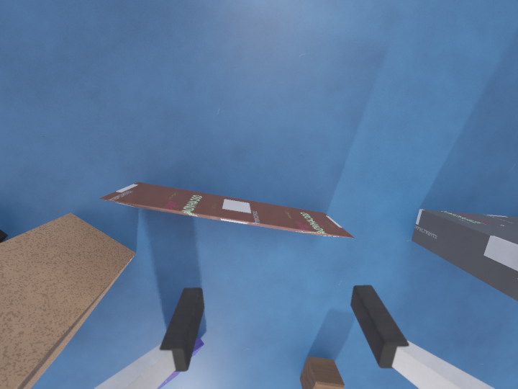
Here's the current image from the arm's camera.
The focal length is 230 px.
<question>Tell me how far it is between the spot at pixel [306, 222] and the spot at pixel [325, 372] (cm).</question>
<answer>16 centimetres</answer>
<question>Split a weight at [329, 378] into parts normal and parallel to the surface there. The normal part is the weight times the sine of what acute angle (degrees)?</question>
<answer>0 deg</answer>
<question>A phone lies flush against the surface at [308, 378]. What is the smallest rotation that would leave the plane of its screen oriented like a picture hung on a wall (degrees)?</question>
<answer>0 deg</answer>
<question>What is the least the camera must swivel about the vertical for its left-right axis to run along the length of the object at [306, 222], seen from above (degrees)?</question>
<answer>11 deg</answer>
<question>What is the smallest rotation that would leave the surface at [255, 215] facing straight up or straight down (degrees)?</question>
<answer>90 deg</answer>
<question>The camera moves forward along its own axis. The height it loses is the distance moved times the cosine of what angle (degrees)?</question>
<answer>14 deg</answer>
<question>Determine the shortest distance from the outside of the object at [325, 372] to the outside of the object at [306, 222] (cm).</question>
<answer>13 centimetres</answer>
